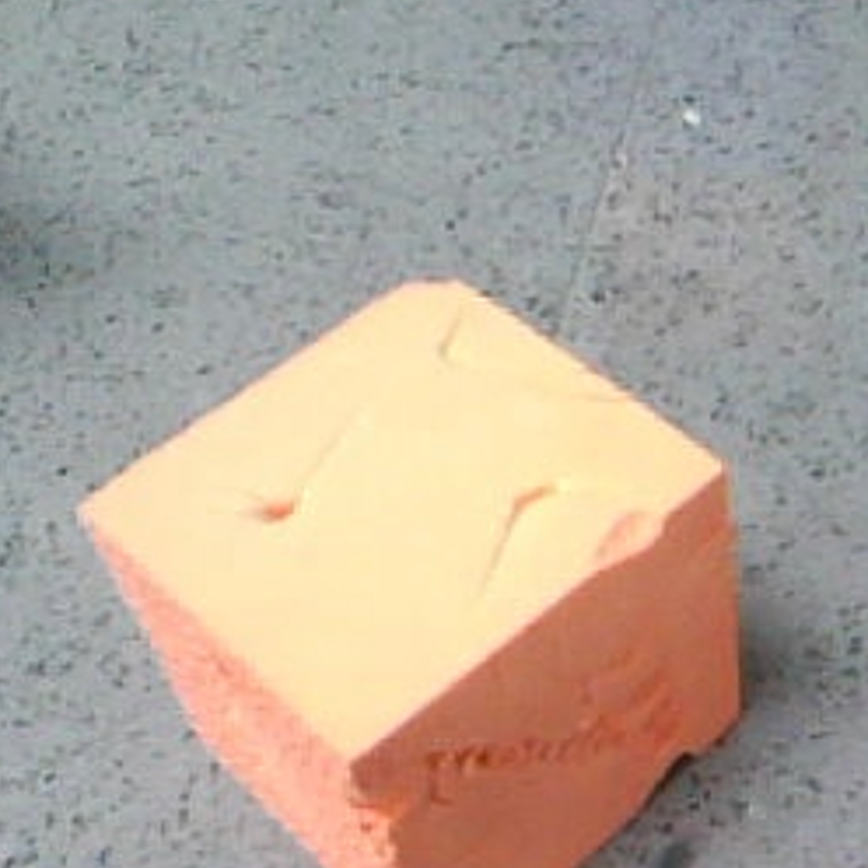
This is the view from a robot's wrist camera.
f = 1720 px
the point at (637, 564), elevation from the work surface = 5.6 centimetres
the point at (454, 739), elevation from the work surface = 5.0 centimetres
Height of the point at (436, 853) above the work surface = 3.2 centimetres
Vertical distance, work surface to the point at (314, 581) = 6.0 centimetres
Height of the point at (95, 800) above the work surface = 0.0 centimetres
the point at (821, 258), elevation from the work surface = 0.0 centimetres
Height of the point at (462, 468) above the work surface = 6.0 centimetres
